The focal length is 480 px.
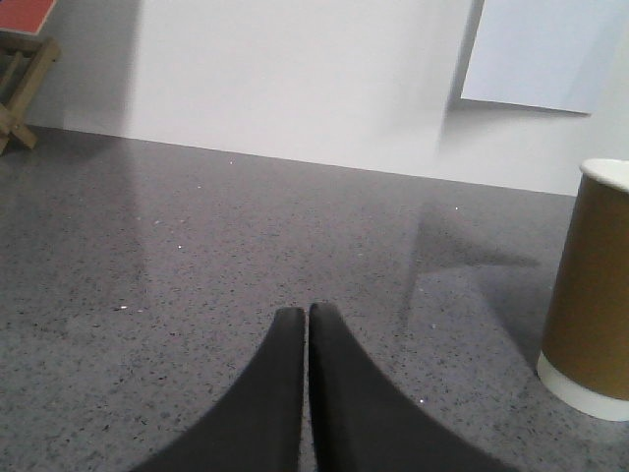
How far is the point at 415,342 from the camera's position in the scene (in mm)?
322

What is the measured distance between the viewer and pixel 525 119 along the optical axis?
0.654 metres

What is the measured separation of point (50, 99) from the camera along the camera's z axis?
0.687 meters

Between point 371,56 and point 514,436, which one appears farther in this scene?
point 371,56

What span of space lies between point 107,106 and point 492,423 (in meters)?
0.622

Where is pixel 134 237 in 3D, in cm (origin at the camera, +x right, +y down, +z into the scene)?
(-13.9, 1.9, 41.2)

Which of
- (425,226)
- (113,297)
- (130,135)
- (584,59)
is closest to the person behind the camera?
(113,297)

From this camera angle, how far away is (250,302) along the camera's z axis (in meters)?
0.341

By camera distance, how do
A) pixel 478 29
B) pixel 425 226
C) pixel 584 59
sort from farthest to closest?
pixel 584 59 → pixel 478 29 → pixel 425 226

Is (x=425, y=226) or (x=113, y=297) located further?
(x=425, y=226)

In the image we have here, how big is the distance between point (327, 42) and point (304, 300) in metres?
0.405

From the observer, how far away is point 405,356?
307 mm

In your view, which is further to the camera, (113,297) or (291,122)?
(291,122)

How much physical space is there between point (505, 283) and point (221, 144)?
0.431 m

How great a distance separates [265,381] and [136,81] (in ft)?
2.169

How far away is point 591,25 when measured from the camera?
1.930ft

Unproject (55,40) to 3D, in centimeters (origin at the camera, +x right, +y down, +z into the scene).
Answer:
(-32.6, -23.3, 65.6)

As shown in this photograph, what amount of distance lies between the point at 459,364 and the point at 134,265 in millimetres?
240

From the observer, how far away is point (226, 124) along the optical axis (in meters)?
0.684

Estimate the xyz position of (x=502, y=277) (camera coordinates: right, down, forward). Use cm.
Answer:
(17.8, 5.5, 42.6)

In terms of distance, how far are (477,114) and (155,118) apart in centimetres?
44.3

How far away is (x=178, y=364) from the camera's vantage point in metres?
0.274

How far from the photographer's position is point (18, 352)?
0.268m
